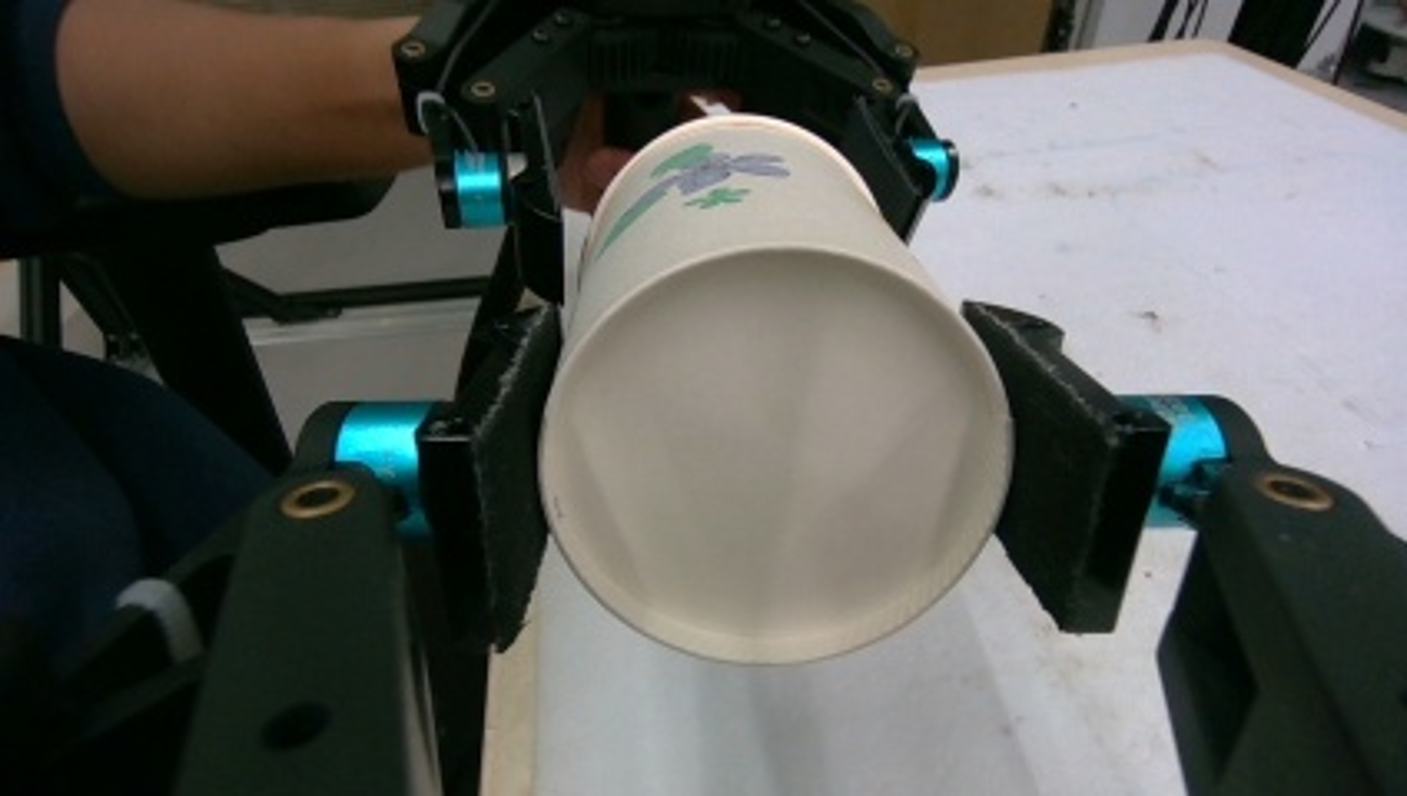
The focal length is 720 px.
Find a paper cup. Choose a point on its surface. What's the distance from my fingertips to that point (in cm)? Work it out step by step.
Where the fingertips would meet: at (760, 438), depth: about 11.2 cm
Paper cup: at (774, 472), depth: about 8.2 cm
Forward = object depth - fingertip depth = 8.2 - 11.2 = -3.0 cm
Right of the fingertips: about -0.1 cm
Down from the fingertips: about 0.2 cm
Straight-line distance = sqrt(forward^2 + right^2 + down^2) = sqrt((-3.0)^2 + (-0.1)^2 + 0.2^2) = 3.0 cm
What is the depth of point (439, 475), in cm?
6.9
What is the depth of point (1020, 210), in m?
0.381
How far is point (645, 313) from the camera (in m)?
0.076
